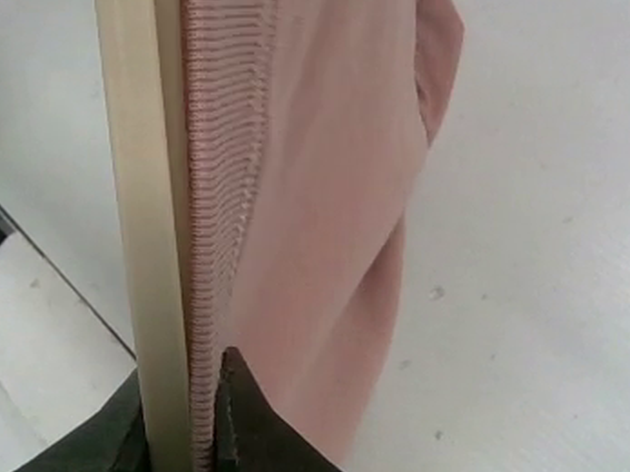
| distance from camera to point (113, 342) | 0.49 m |
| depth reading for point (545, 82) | 0.45 m |
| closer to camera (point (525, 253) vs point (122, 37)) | Point (122, 37) |
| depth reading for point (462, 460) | 0.41 m |
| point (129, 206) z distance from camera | 0.09 m |
